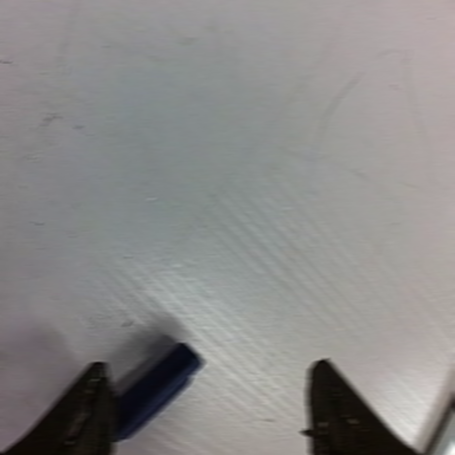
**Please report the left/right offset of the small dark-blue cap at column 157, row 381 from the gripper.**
2.0 cm left.

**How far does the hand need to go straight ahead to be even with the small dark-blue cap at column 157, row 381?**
~1.8 cm.

